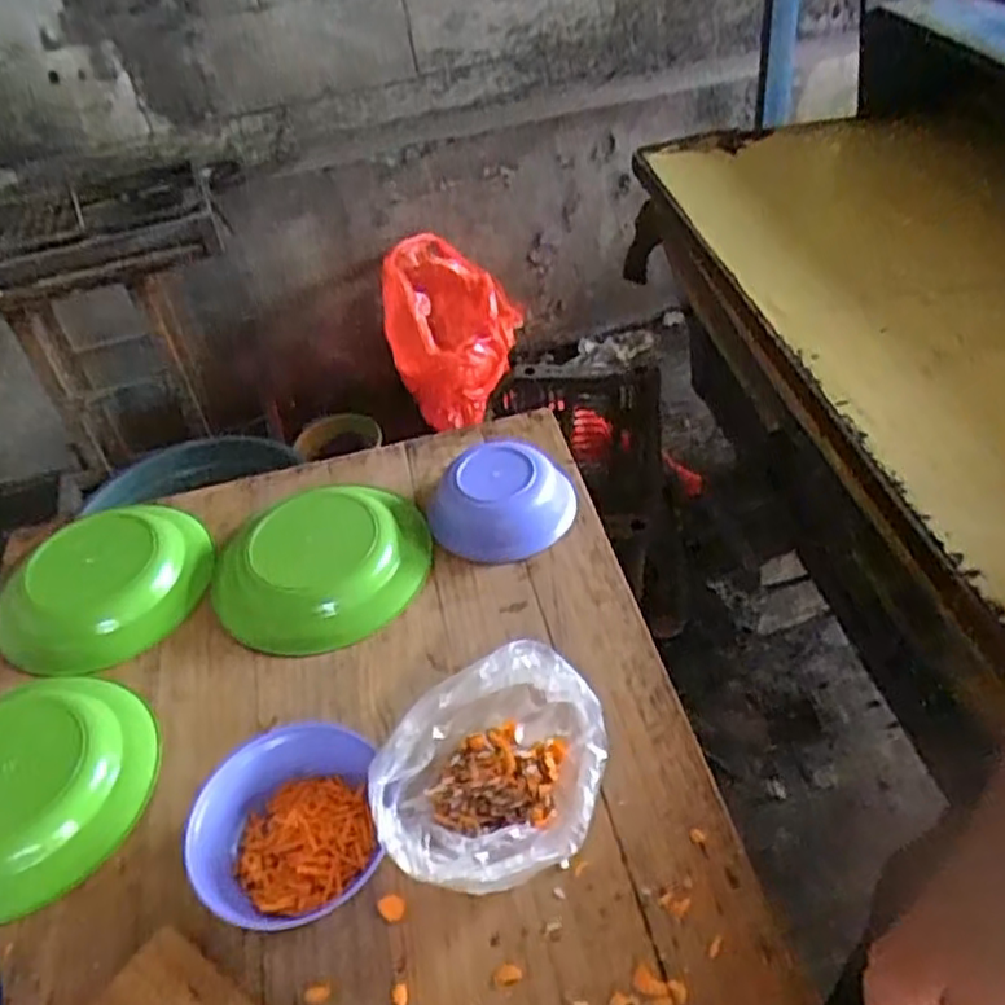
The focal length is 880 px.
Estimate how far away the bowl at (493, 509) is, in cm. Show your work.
Edge pixels: (427, 504), (578, 504)
Actual size: about 14.9 cm
Size in the image = 578 - 427 = 151 px
Depth = focal length * actual size / size in the image = 880 * 14.9 / 151 = 86.8 cm
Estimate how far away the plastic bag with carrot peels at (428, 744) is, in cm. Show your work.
Edge pixels: (494, 649), (493, 894)
Actual size: about 17.5 cm
Size in the image = sqrt((494 - 493)^2 + (894 - 649)^2) = 245 px
Depth = focal length * actual size / size in the image = 880 * 17.5 / 245 = 62.9 cm
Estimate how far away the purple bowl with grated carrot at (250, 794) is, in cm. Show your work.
Edge pixels: (282, 726), (282, 931)
Actual size: about 14.9 cm
Size in the image = 931 - 726 = 205 px
Depth = focal length * actual size / size in the image = 880 * 14.9 / 205 = 64.0 cm
